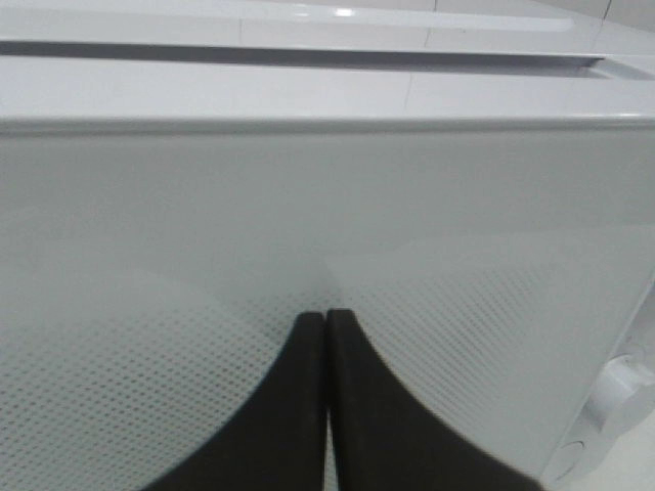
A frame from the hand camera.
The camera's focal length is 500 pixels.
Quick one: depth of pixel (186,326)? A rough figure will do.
about 11 cm

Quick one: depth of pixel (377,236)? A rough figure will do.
about 12 cm

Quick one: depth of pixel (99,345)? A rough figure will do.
about 11 cm

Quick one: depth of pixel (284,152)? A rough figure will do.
about 10 cm

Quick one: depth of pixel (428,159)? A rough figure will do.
about 11 cm

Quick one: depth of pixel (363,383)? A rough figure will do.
about 8 cm

